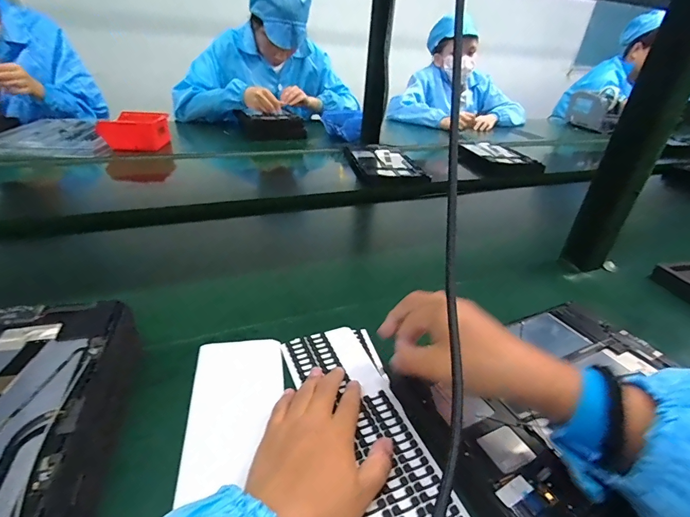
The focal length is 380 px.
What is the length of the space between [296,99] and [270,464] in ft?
3.701

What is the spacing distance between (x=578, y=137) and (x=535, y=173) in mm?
670

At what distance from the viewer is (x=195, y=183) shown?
3.955 ft

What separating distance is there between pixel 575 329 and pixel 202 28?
2126mm

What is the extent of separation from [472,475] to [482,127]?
1.318m

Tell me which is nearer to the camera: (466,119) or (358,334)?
(358,334)

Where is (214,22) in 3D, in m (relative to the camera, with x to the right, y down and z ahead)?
(-0.639, -1.153, 1.855)

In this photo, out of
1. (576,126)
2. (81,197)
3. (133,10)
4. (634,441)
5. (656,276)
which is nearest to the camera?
(634,441)

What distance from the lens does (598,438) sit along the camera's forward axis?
21.0 cm

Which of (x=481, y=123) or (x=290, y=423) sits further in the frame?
(x=481, y=123)

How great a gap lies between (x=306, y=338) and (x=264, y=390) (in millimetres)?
126

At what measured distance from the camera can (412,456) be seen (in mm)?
268

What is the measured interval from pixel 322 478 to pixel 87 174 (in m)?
1.154

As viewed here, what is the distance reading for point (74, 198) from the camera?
1.062 metres

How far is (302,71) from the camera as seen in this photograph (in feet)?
4.112

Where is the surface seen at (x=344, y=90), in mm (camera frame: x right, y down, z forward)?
(-2, -577, 1296)

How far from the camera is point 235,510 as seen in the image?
0.191 metres

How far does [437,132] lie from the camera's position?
134.5cm

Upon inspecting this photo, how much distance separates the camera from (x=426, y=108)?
53.24 inches

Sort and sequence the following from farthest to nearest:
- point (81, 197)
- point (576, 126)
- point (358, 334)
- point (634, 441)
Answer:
point (576, 126)
point (81, 197)
point (358, 334)
point (634, 441)

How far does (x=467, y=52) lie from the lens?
1439 mm

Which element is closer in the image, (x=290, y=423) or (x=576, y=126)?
(x=290, y=423)

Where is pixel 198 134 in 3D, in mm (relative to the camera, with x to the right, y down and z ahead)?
(-454, -382, 1168)
